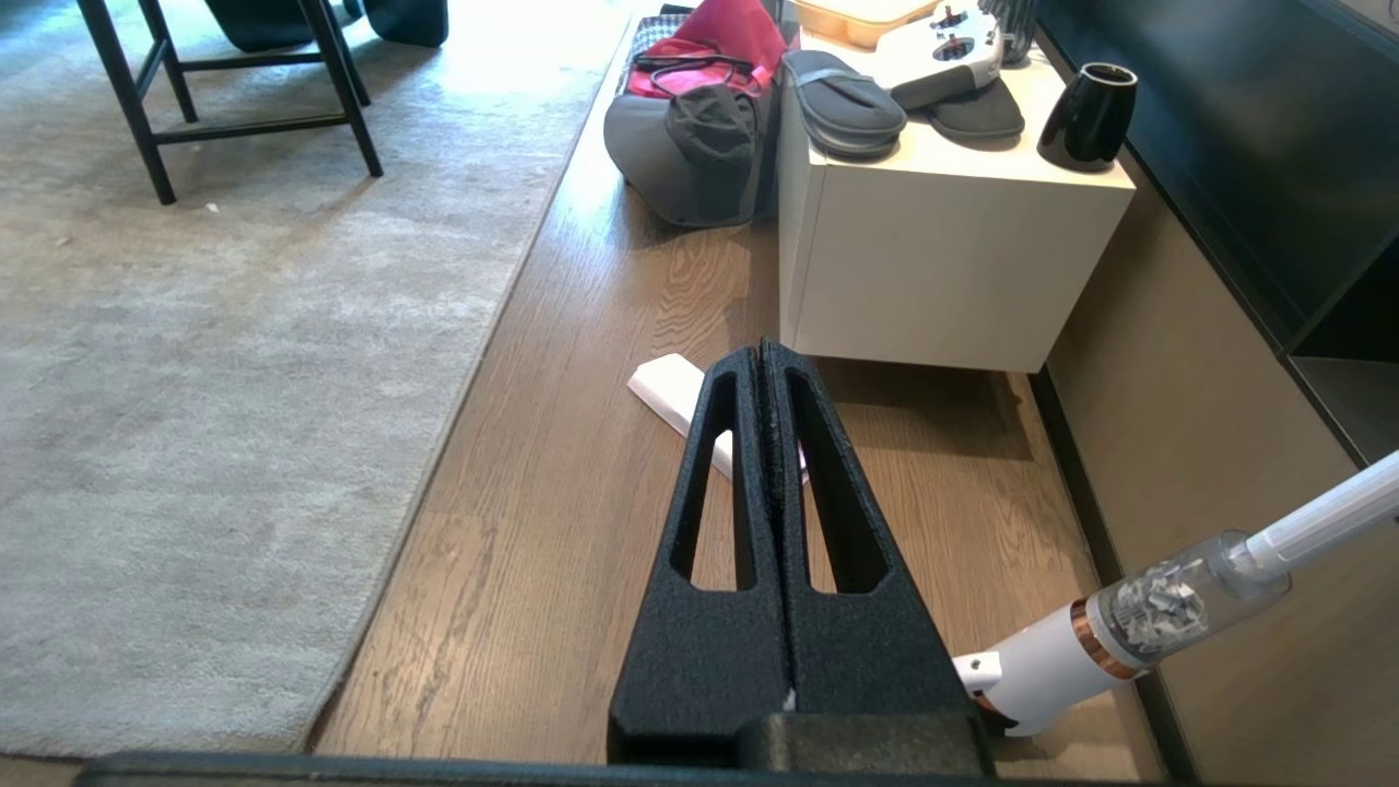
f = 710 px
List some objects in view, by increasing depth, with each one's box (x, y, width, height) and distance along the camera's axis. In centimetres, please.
white cordless vacuum cleaner: [954, 451, 445, 286], 59.8 cm
black mug: [1037, 62, 101, 110], 81.0 cm
white game controller: [870, 0, 133, 110], 87.3 cm
white cabinet: [778, 49, 357, 323], 87.9 cm
gray rug: [0, 0, 624, 755], 102.1 cm
gray baseball cap: [603, 85, 160, 142], 130.3 cm
red bag: [627, 0, 158, 98], 152.6 cm

